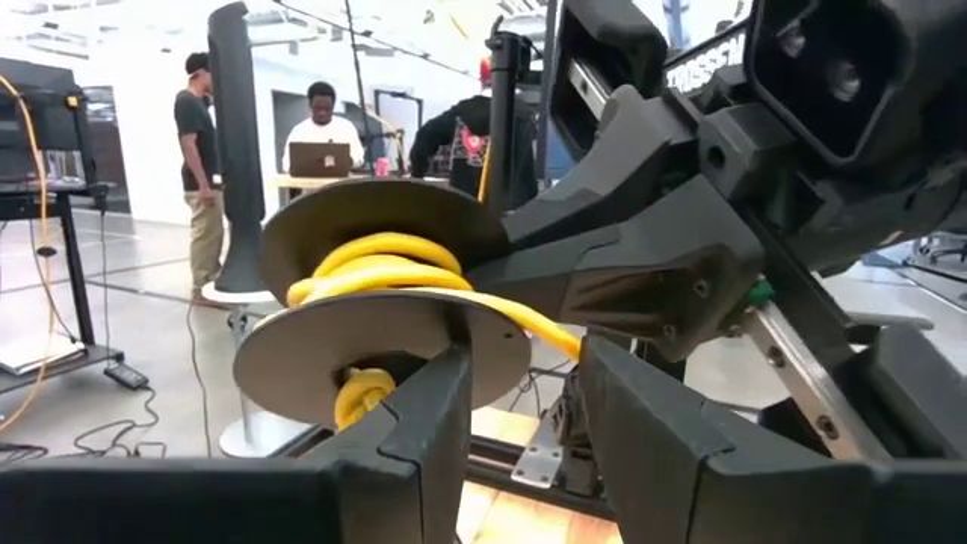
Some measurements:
### In this image, is the small dark spool seen at x=378, y=340 less than 6 centimeters from the tips of the fingers?
yes

